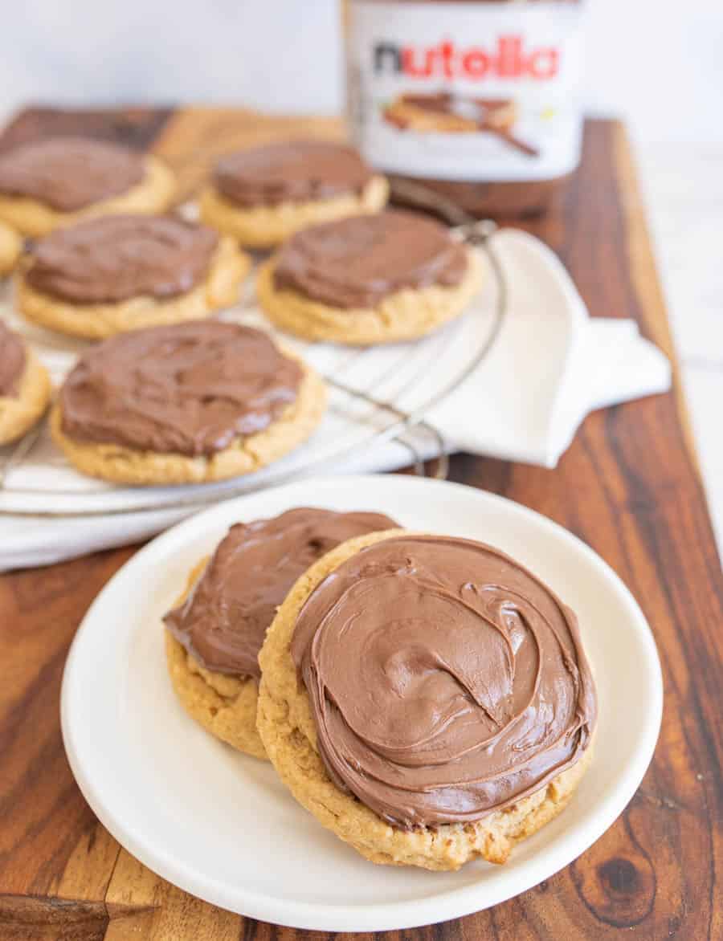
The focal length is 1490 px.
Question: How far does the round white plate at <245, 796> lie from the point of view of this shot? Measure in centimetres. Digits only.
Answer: 39.8

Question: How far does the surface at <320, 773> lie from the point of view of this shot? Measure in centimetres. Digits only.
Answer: 37.6

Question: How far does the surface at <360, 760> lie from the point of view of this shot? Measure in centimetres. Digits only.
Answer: 36.6

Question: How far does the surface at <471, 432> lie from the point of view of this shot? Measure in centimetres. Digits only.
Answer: 52.8

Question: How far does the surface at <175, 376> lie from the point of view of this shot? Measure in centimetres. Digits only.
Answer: 53.0

